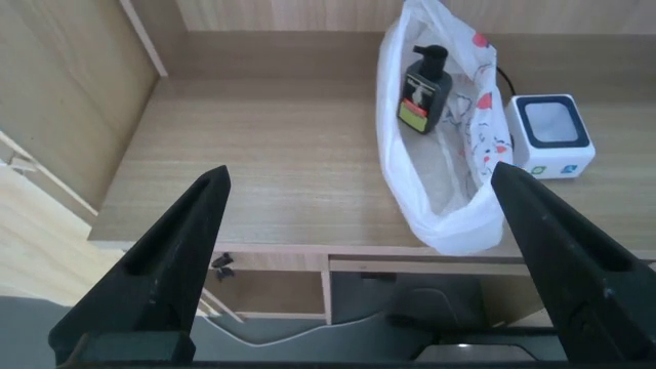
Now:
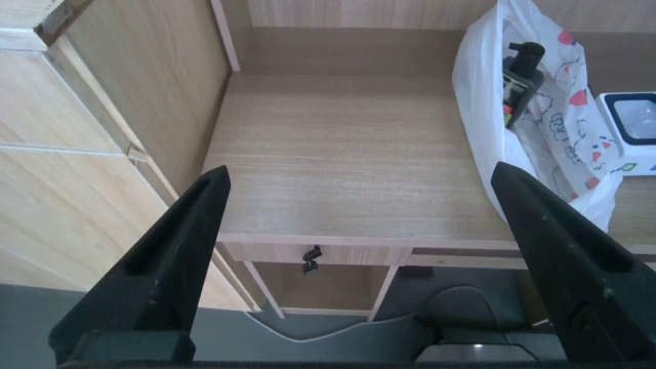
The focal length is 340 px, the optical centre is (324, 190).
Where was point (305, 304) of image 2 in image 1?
[260, 308]
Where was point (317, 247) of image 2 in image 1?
[226, 254]
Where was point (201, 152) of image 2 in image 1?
[117, 158]
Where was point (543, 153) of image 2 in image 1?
[460, 156]
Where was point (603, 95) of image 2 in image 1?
[515, 98]
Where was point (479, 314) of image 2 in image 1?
[439, 316]
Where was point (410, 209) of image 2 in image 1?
[317, 215]
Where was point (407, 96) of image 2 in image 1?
[332, 100]
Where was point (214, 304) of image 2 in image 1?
hidden
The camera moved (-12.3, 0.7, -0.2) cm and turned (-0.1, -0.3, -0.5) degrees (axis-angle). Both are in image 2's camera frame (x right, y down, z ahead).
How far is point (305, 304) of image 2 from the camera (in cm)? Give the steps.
Same point in image 1: (260, 308)
Lens distortion: small
Corrected for the turn = (260, 308) rotated by (0.1, 0.3, 0.5) degrees = (261, 307)
Parallax in x = 261 - 305 = -44 px
Pixels from centre = 261 - 324 = -63 px
Depth = (focal length * move right - pixels from centre * move ahead) / parallax = (340 * (-12.3) - (-63) * (-0.2)) / (-44) = (-4182 - 12.6) / (-44) = -4194.6 / (-44) = 95.3 cm
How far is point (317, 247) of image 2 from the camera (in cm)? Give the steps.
Same point in image 1: (226, 254)
Lens distortion: small
Corrected for the turn = (226, 254) rotated by (0.1, 0.3, 0.5) degrees = (227, 252)
Parallax in x = 227 - 317 = -90 px
Pixels from centre = 227 - 324 = -97 px
Depth = (focal length * move right - pixels from centre * move ahead) / parallax = (340 * (-12.3) - (-97) * (-0.2)) / (-90) = (-4182 - 19.4) / (-90) = -4201.4 / (-90) = 46.7 cm
